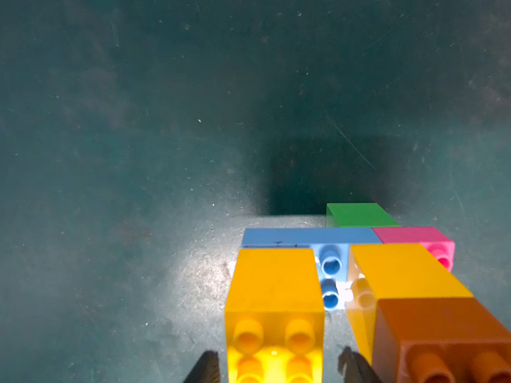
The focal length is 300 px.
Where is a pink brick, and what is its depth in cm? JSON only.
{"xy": [424, 235], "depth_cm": 13.4}
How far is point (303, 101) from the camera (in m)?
0.17
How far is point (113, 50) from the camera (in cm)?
15.9
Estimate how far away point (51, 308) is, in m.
0.20
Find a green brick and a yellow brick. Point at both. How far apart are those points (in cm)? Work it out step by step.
Green brick: at (345, 215), depth ≈ 16.1 cm
Yellow brick: at (274, 302), depth ≈ 9.4 cm
Gap in the image plane ≈ 4.4 cm
Depth gap = 16.1 - 9.4 = 6.7 cm
Total distance = sqrt(gap in the image plane^2 + depth gap^2) = sqrt(4.4^2 + 6.7^2) = 8.0 cm
